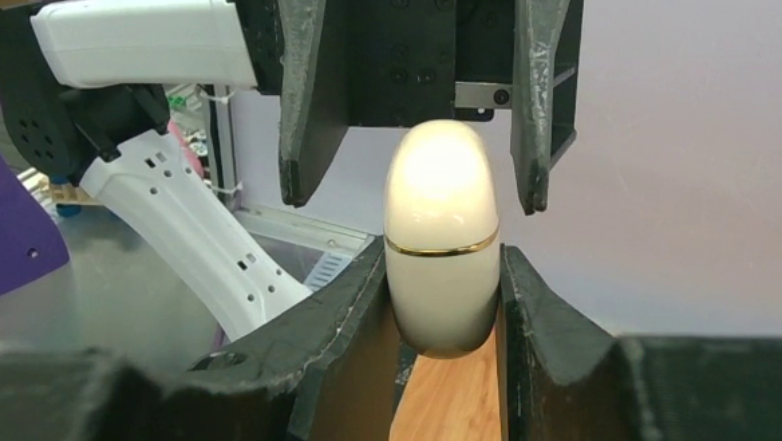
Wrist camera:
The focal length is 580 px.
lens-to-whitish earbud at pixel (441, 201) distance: 10 centimeters
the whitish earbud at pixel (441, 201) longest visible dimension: 5 centimeters
